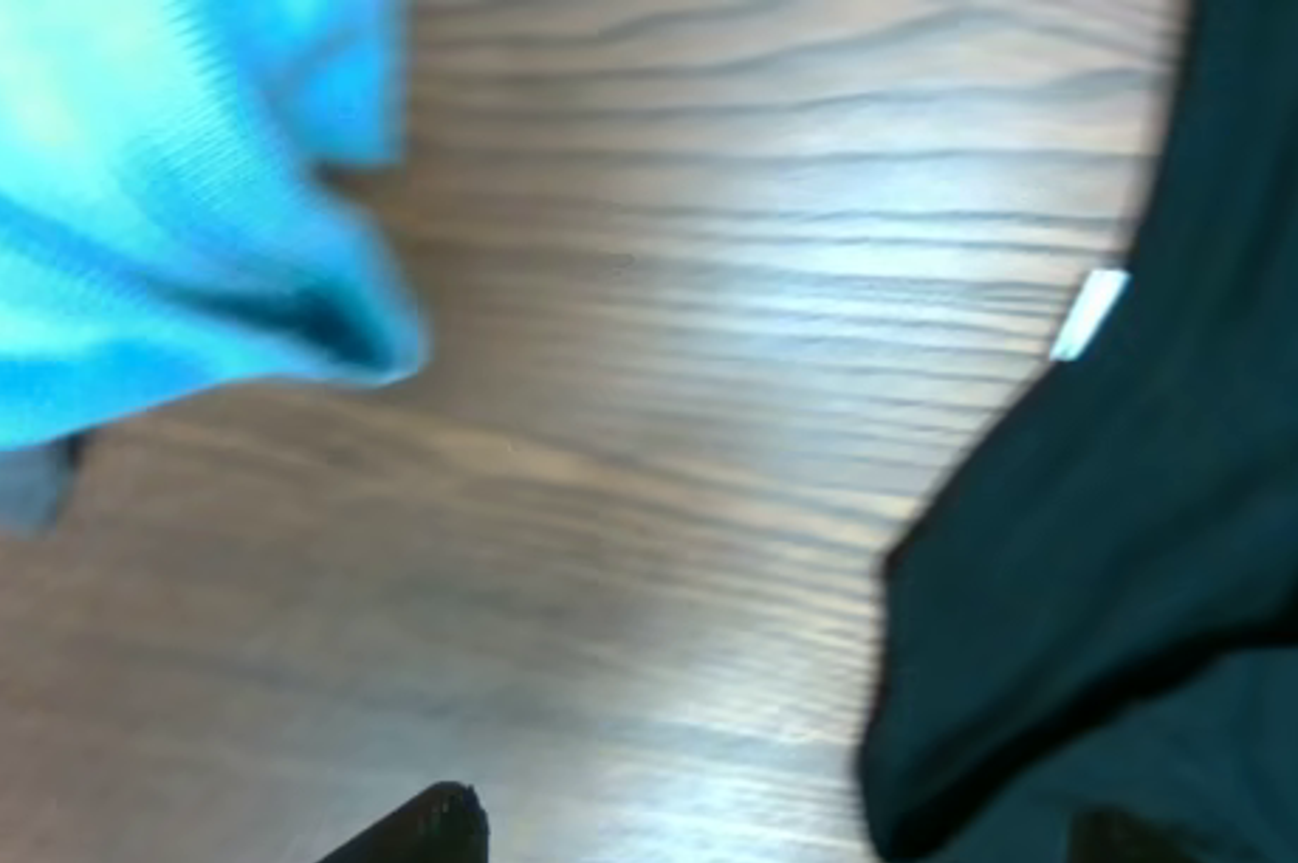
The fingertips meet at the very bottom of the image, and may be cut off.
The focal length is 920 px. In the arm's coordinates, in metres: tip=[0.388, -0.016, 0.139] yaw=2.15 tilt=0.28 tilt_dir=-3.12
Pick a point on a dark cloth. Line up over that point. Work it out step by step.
Dark cloth: at (4, 489)
Spot straight below the gripper: (692, 519)
Error right in the image ≈ -0.154 m
Error up in the image ≈ 0.013 m
Image right, in the arm's axes = (cos(yaw), sin(yaw)) = (cos(2.15), sin(2.15)) = (-0.547, 0.837)
Image up, in the arm's axes = (-sin(yaw), cos(yaw)) = (-0.837, -0.547)
Move = error right · image right + error up · image up = -0.154 · (-0.547, 0.837) + 0.013 · (-0.837, -0.547) = (0.073, -0.136) m
Goal = tip + move = (0.388, -0.016) + (0.073, -0.136) = (0.461, -0.152) m
Length of the move = √(0.073² + (-0.136)²) = 0.154 m
Lined up to begin with (within 0.02 m)? 0.154 ≥ 0.02, so no
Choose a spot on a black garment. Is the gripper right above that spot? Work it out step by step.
Black garment: at (1282, 576)
Spot straight below the gripper: (692, 519)
Error right in the image ≈ 0.167 m
Error up in the image ≈ -0.018 m
Image right, in the arm's axes = (cos(yaw), sin(yaw)) = (cos(2.15), sin(2.15)) = (-0.547, 0.837)
Image up, in the arm's axes = (-sin(yaw), cos(yaw)) = (-0.837, -0.547)
Move = error right · image right + error up · image up = 0.167 · (-0.547, 0.837) + (-0.018) · (-0.837, -0.547) = (-0.076, 0.150) m
Goal = tip + move = (0.388, -0.016) + (-0.076, 0.150) = (0.312, 0.134) m
Length of the move = √((-0.076)² + 0.150²) = 0.168 m
Lined up (within 0.02 m)? 0.168 ≥ 0.02, so no
